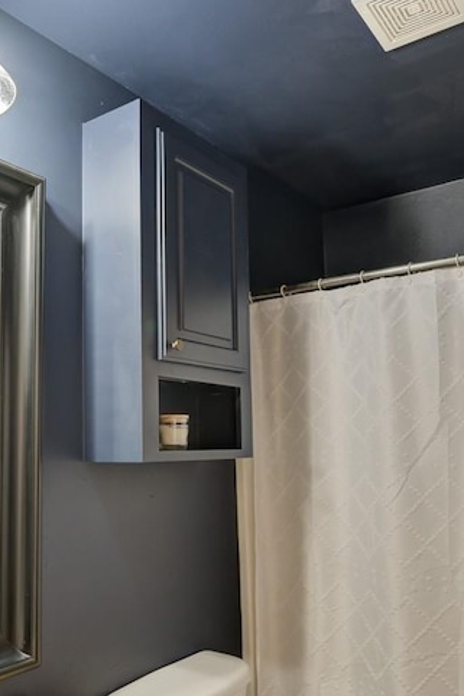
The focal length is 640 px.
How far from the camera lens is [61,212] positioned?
1521mm

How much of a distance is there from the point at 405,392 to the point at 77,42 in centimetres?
122

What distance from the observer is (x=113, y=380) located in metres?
1.46

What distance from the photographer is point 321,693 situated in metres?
1.80

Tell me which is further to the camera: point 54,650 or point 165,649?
point 165,649

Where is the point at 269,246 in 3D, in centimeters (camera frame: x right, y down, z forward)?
(13, -35, 229)

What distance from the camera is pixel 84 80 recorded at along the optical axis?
64.6 inches

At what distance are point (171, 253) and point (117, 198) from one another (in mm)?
177

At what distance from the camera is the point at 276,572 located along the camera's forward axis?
1.91 meters

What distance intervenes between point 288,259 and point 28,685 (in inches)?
64.8

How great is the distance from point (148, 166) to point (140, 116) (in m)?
0.12

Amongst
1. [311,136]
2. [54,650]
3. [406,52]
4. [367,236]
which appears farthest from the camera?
[367,236]

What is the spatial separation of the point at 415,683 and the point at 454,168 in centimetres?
164

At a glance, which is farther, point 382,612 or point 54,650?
point 382,612

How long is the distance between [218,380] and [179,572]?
0.58 m

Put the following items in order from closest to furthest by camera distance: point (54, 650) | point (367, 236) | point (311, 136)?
point (54, 650) → point (311, 136) → point (367, 236)

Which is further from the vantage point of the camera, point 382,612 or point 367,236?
point 367,236

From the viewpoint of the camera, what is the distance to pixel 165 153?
5.15 ft

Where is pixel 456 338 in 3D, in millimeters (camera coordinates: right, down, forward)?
(597, -18, 1747)

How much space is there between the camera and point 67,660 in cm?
140

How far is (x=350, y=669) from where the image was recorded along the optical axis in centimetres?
177

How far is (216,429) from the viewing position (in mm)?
1853

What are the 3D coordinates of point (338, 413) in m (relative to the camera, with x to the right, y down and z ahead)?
(0.31, 0.20, 1.88)
